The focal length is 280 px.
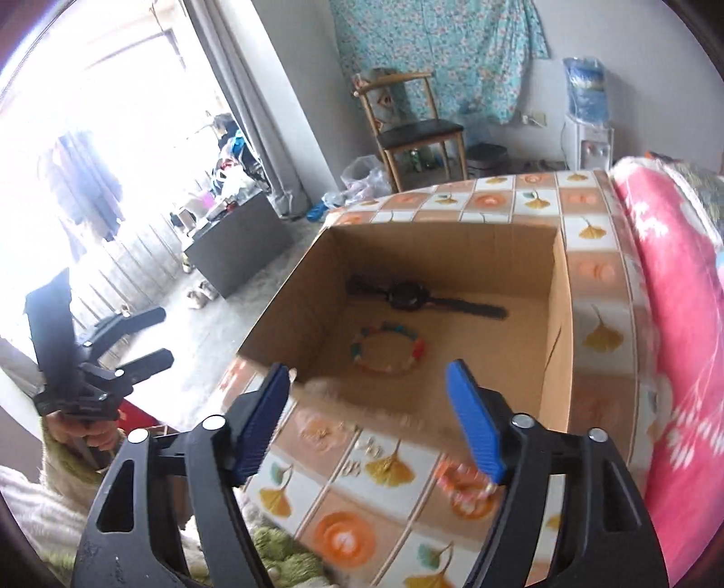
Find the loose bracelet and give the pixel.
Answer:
(466, 489)

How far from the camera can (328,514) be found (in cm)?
21.8

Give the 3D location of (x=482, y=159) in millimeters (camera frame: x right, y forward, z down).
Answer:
(564, 1207, -716)

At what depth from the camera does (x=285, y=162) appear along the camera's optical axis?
1545 mm

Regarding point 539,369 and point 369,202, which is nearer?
point 539,369

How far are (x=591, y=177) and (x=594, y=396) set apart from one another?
46.6 cm

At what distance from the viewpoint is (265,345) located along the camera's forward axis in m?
0.291

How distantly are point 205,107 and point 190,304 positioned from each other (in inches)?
74.80

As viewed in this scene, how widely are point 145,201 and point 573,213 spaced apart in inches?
106.97

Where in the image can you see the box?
[561, 344]

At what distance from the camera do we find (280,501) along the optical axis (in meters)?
0.237

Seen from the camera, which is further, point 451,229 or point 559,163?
point 559,163

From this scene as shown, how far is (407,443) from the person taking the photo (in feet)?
0.819

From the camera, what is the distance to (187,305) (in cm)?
158.8

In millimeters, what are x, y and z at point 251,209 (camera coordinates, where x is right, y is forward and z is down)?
(-616, 1306, -479)

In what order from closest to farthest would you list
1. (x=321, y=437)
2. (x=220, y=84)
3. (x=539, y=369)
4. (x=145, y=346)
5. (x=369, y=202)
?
(x=539, y=369) < (x=321, y=437) < (x=369, y=202) < (x=220, y=84) < (x=145, y=346)

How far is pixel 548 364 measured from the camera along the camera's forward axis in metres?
0.230

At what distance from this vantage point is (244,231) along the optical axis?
1341mm

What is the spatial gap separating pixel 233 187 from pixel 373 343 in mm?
1394
